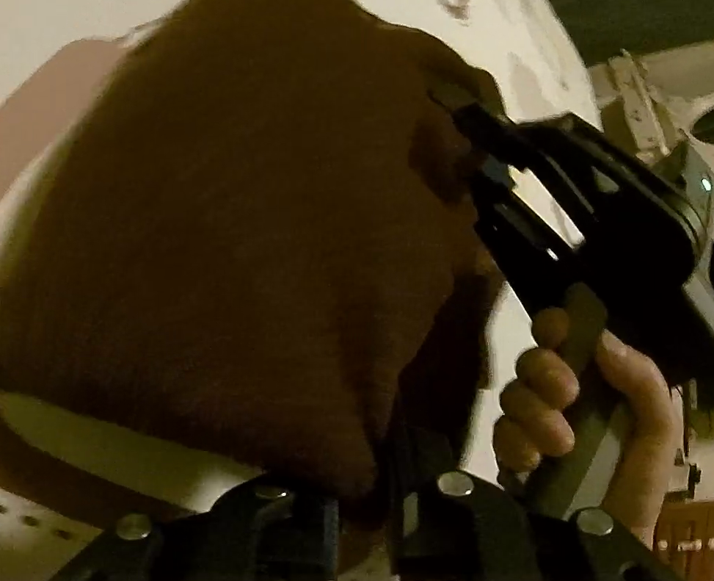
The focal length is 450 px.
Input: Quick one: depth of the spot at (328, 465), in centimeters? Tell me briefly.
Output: In this image, the depth of the spot at (328, 465) is roughly 8.8 cm.
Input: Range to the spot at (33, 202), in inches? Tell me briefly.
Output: In this image, the depth of the spot at (33, 202) is roughly 5.0 in.
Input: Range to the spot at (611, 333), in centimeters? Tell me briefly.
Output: The z-distance from the camera to the spot at (611, 333) is 16.0 cm.
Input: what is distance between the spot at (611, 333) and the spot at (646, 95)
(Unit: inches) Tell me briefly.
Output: The spot at (611, 333) and the spot at (646, 95) sit about 105.5 in from each other.
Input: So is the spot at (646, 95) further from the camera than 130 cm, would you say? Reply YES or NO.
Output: YES
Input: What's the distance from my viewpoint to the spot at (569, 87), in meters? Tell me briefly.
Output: From the viewpoint of this photo, the spot at (569, 87) is 0.946 m away.
